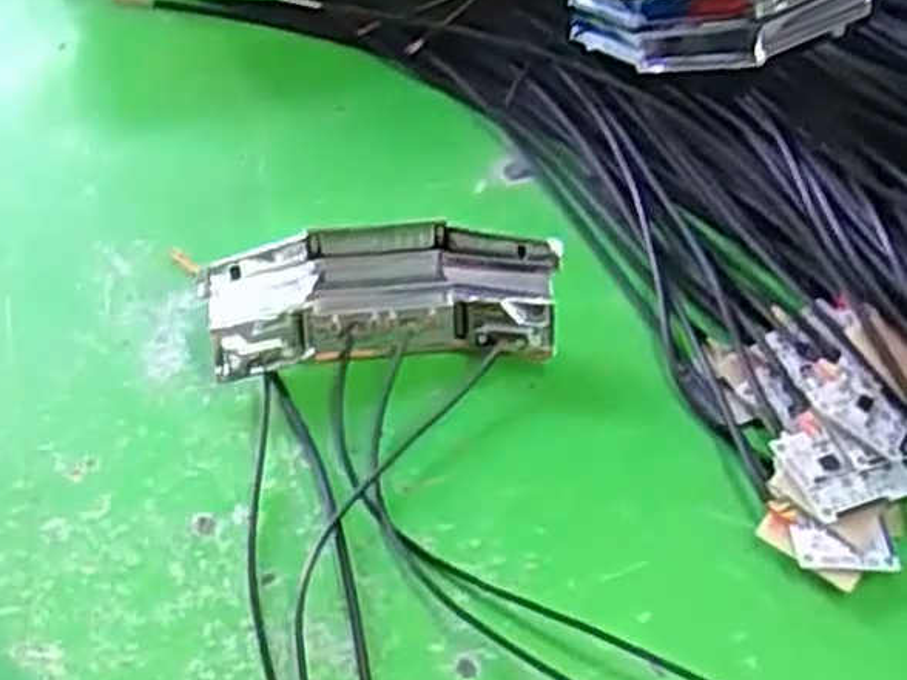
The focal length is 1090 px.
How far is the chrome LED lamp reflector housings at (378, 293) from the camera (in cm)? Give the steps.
Edge pixels: (201, 293), (560, 263)
True size: about 10.4 cm
Size in pixels = sqrt((560 - 201)^2 + (293 - 263)^2) = 360 px
Depth = focal length * true size / size in pixels = 1090 * 10.4 / 360 = 31.5 cm
